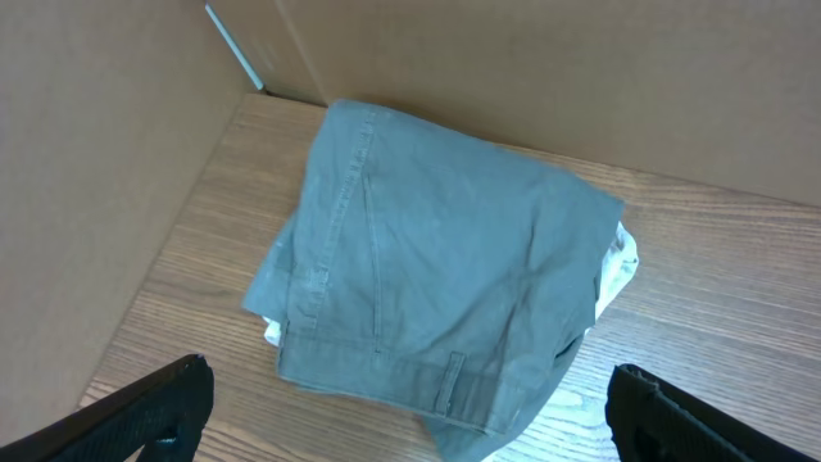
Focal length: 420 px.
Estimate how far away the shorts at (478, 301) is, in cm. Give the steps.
True size ≈ 26.5 cm
Edge pixels: (297, 209), (577, 352)
Size in the image = √((577 − 297)² + (352 − 209)²) = 314 px
Distance = focal length × true size ÷ size in the image = 420 × 26.5 ÷ 314 = 35.4 cm
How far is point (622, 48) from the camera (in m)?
0.32
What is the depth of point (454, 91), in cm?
42.6
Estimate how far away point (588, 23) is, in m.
0.31
